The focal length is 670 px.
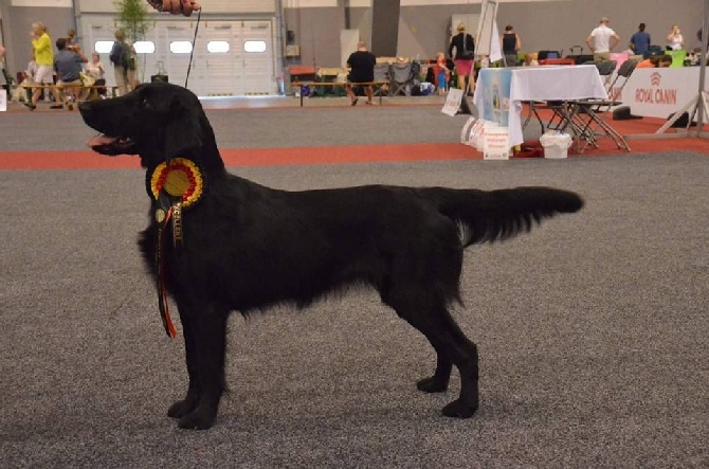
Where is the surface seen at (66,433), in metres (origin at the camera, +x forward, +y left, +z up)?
(1.91, 0.82, -0.57)

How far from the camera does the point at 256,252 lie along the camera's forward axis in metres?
1.90

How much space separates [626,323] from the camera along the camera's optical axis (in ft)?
8.86

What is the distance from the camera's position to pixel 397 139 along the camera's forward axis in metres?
9.59

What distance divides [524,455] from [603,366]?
0.69m

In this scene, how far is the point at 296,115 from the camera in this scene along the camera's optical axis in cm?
1408

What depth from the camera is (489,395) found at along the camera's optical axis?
2133 mm

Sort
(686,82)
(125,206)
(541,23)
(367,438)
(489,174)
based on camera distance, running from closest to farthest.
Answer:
(367,438)
(125,206)
(489,174)
(686,82)
(541,23)

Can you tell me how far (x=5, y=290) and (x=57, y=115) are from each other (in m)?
12.7

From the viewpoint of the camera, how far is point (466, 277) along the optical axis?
11.0ft

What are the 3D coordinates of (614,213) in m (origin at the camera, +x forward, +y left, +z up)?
(4.68, -1.81, 0.15)

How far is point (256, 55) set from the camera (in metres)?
24.7

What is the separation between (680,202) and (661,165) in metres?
1.84

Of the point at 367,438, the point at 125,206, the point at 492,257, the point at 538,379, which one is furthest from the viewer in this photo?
the point at 125,206

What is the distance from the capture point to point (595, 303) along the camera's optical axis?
9.67ft

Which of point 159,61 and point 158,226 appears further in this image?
point 159,61

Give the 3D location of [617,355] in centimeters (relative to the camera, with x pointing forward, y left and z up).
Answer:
(239, -94, -43)

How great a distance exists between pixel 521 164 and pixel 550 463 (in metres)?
5.49

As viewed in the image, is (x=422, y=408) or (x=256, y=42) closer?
(x=422, y=408)

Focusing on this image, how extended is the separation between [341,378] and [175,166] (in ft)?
2.97

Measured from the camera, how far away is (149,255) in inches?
75.9

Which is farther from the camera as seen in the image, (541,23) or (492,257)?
(541,23)

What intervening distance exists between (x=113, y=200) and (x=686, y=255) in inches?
165
